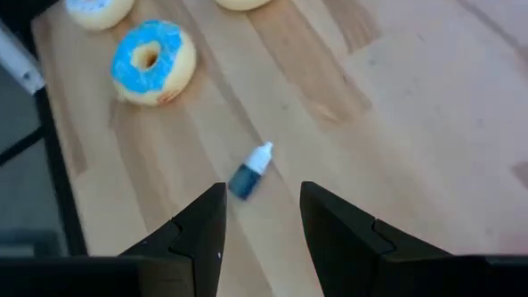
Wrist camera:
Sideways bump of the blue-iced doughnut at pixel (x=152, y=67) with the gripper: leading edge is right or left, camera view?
left
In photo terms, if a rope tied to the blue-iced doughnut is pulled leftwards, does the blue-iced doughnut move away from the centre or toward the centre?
away from the centre
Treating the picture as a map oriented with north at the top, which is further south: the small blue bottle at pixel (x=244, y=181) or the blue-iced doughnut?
the small blue bottle
